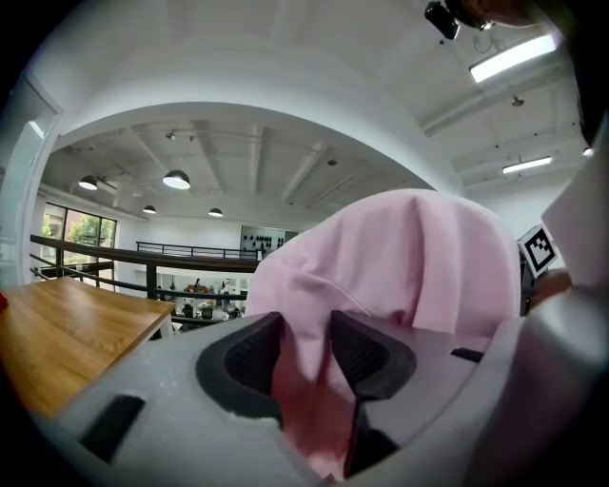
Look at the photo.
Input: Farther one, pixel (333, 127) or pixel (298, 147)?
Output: pixel (298, 147)
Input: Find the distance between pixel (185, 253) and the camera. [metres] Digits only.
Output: 5.47
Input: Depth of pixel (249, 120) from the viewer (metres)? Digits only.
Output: 1.03
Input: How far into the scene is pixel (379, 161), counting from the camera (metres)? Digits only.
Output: 1.52
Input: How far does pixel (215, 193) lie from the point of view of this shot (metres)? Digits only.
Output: 5.71
